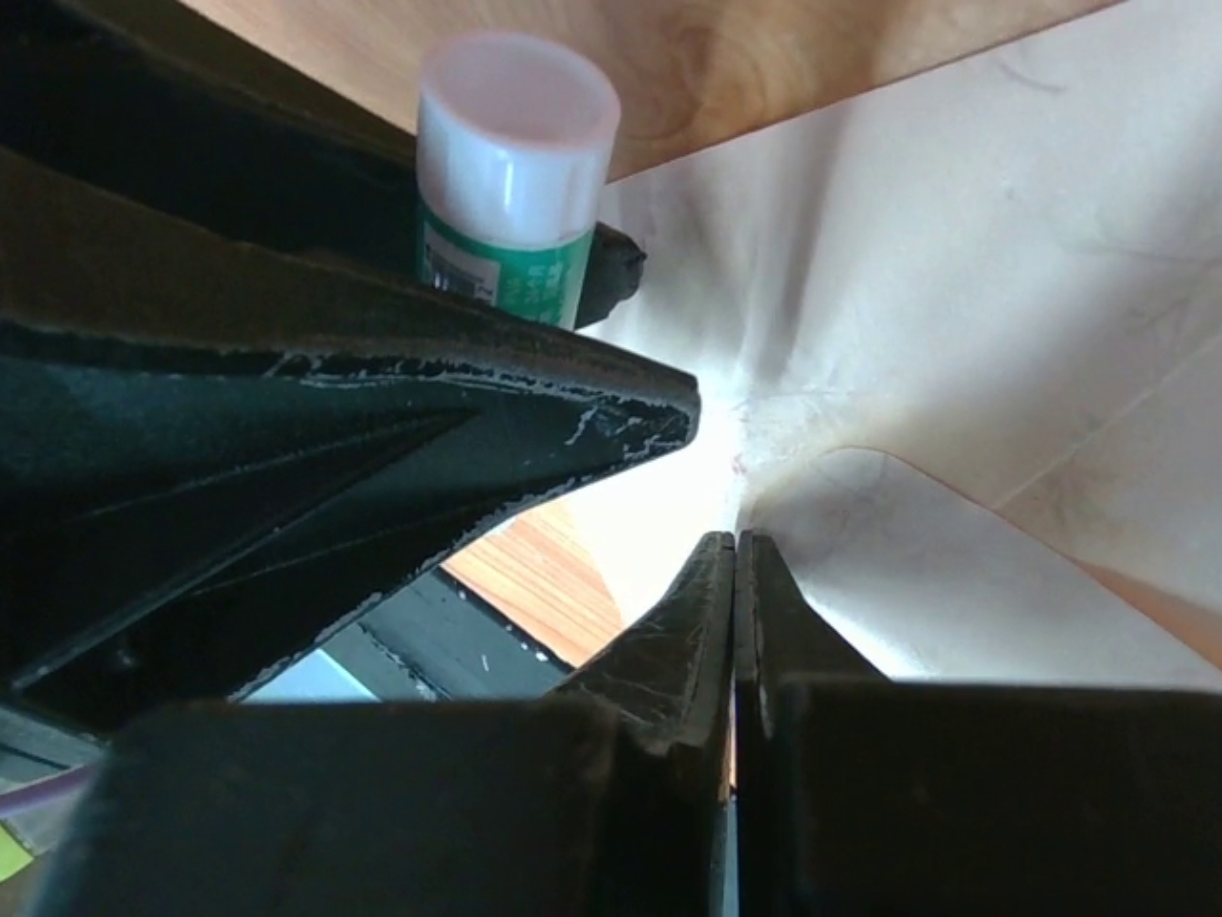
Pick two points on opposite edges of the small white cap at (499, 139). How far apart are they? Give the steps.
Real span ≈ 1.9 cm
Edges: (419, 134), (611, 146)
Apparent span = sqrt((611 - 419)^2 + (146 - 134)^2) = 192 px
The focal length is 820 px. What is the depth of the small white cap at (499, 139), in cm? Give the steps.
Depth = focal length * real span / apparent span = 820 * 1.9 / 192 = 8.1 cm
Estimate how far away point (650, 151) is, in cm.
11.8
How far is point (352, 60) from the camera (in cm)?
14.8
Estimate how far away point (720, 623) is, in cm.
9.8
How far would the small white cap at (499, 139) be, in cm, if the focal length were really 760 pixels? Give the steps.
Depth = focal length * real span / apparent span = 760 * 1.9 / 192 = 7.5 cm
